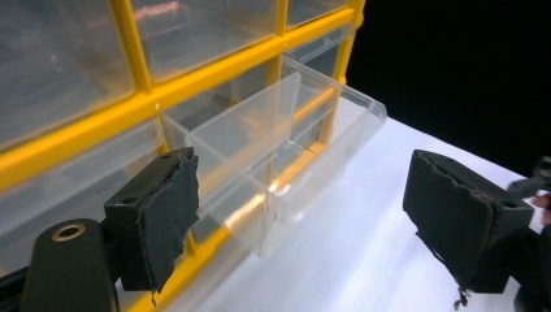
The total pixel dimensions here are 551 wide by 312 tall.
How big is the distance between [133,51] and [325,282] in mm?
282

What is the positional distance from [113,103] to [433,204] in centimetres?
15.2

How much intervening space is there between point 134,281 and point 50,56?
106 mm

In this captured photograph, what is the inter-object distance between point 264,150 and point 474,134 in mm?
675

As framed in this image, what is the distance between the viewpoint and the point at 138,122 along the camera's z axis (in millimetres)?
156

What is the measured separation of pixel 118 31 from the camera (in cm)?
13.4

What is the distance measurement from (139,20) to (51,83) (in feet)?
0.162

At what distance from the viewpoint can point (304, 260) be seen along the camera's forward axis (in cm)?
32.3

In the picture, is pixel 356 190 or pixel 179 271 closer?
pixel 179 271

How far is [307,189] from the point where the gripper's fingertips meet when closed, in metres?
0.034

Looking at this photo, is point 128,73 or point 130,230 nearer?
point 130,230

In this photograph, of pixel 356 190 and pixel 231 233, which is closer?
pixel 231 233

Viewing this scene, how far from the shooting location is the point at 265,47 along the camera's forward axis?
0.217 m

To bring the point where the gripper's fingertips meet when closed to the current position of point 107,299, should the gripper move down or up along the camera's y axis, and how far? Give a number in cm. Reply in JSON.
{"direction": "down", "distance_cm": 1.7}

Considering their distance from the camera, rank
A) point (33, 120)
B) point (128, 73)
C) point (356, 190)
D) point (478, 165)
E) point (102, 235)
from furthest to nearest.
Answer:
point (478, 165) → point (356, 190) → point (128, 73) → point (33, 120) → point (102, 235)

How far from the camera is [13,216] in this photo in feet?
0.407

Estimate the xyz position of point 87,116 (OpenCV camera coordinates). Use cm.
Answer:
(-9.3, -2.0, 13.9)

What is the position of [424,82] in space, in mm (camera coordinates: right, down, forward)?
(384, -191, 724)

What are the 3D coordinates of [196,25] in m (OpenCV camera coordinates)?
(-0.046, -0.076, 0.164)

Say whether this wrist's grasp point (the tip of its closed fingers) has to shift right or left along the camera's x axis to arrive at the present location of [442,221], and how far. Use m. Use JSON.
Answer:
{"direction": "right", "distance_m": 0.039}

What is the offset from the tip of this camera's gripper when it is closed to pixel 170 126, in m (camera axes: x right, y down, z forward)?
(-0.072, -0.025, 0.055)

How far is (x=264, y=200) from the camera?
14.6cm

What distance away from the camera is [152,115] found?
0.162m

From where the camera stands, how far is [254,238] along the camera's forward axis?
0.595 ft

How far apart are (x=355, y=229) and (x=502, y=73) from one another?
0.547 meters

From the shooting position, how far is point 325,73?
33.3 centimetres

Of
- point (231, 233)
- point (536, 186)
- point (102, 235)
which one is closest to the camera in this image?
point (102, 235)
